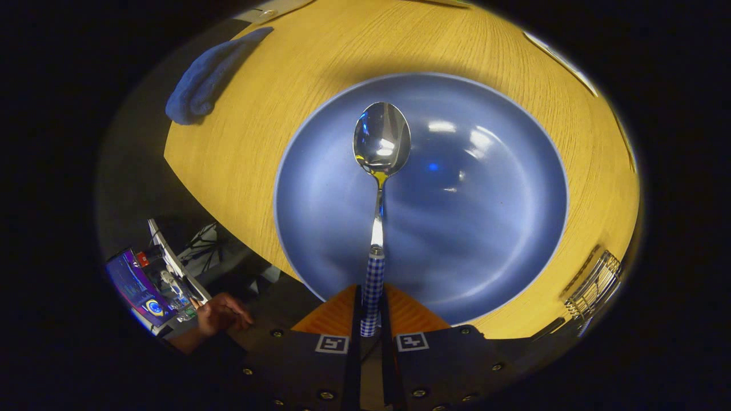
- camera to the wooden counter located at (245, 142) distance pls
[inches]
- 5.6 in.
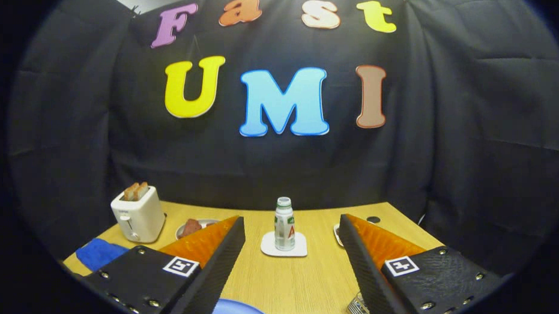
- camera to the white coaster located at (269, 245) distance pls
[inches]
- 21.2 in.
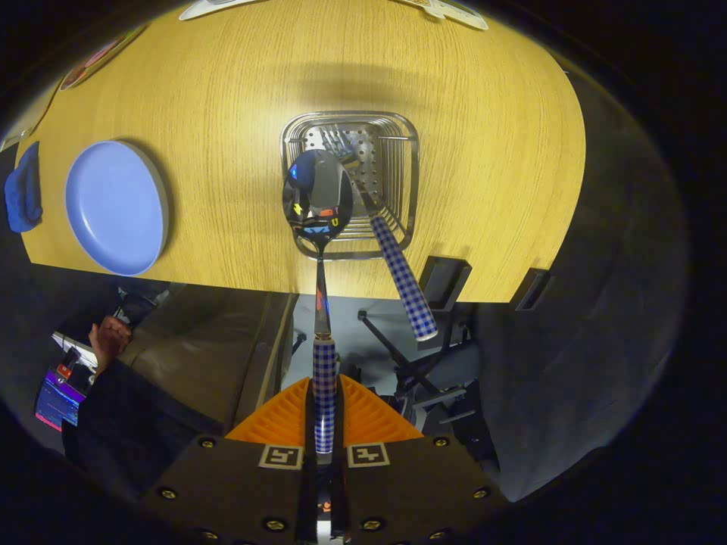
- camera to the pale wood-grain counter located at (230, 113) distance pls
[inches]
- 6.4 in.
